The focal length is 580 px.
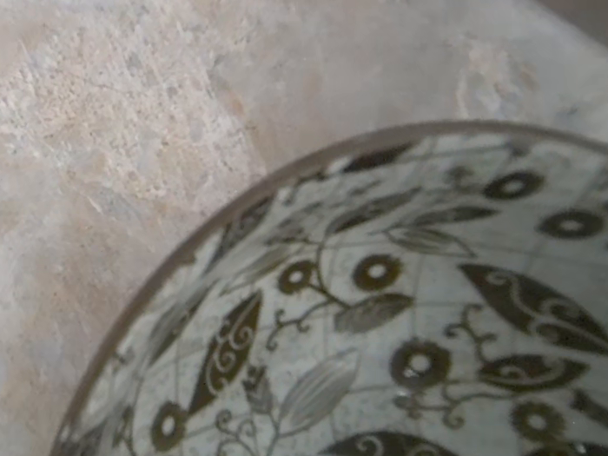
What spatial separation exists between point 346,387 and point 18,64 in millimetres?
91

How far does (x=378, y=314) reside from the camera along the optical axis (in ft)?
0.39

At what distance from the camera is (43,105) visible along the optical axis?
11.6cm

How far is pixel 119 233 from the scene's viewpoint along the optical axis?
0.12 metres

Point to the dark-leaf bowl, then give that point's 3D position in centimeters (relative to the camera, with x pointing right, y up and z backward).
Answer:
(472, 397), at (2.8, -2.9, -12.8)

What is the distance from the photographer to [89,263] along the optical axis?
0.12 meters

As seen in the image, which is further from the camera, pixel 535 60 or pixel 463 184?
pixel 535 60

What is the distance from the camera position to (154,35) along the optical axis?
127 mm

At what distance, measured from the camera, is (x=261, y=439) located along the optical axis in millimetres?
118

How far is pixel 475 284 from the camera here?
4.59 inches

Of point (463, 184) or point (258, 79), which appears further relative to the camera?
point (258, 79)

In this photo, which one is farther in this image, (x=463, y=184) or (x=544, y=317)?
(x=544, y=317)

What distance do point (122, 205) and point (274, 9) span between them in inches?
2.17

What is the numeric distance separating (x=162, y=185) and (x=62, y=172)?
0.02m

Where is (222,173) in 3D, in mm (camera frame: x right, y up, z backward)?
(-19, 11, -133)

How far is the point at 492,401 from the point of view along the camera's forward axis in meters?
0.13

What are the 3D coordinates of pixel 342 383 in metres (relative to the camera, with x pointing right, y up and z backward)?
(0.005, -0.028, -0.123)

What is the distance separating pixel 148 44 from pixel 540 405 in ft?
0.32
